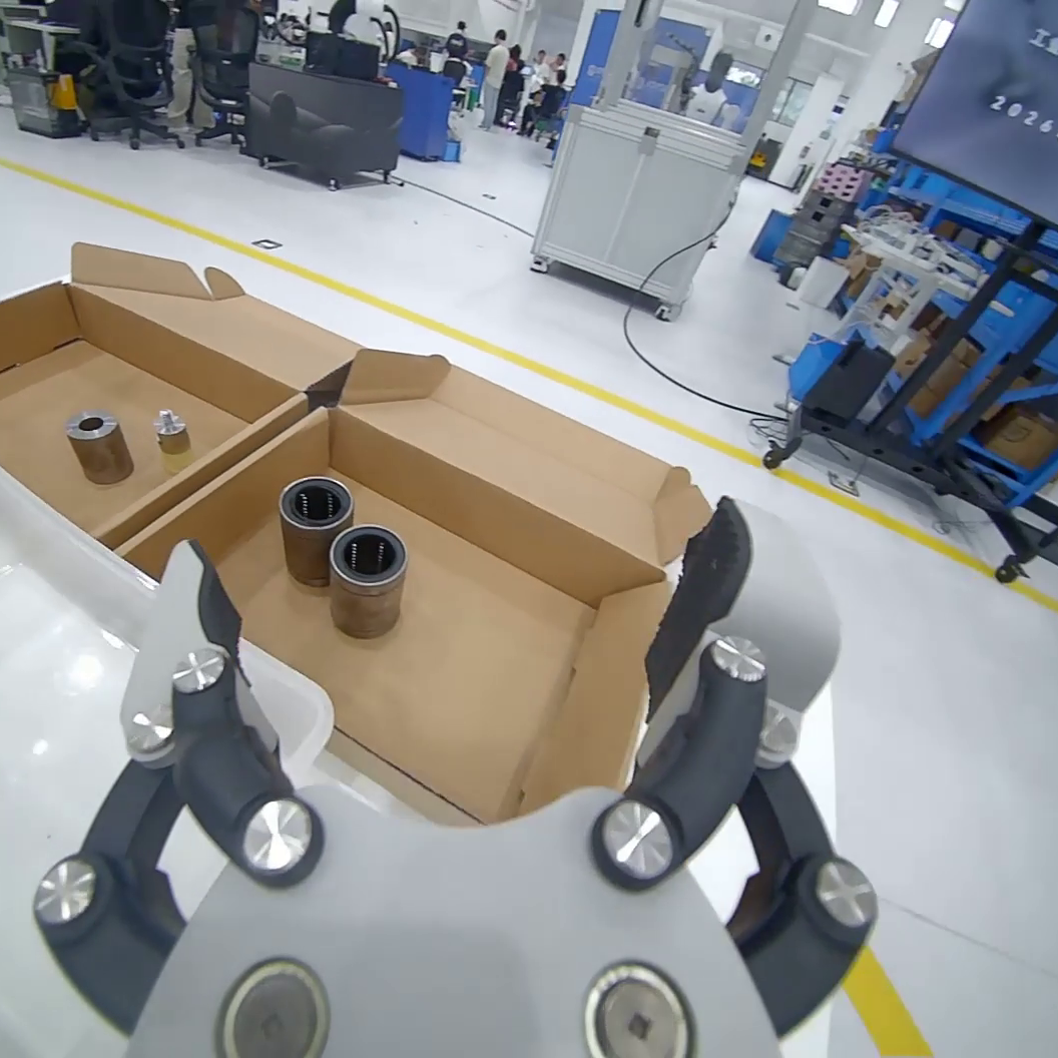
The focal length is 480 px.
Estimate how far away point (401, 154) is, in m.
4.502
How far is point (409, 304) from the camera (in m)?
2.129
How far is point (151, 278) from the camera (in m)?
0.584
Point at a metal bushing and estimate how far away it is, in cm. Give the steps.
Position in the image: (97, 447)
Edges: (85, 412), (116, 482)
Apparent size = √((116 − 85)² + (482 − 412)²) = 77 px
Physical size ≈ 6.2 cm
Distance = focal length × physical size / apparent size = 480 × 6.2 / 77 = 38.6 cm
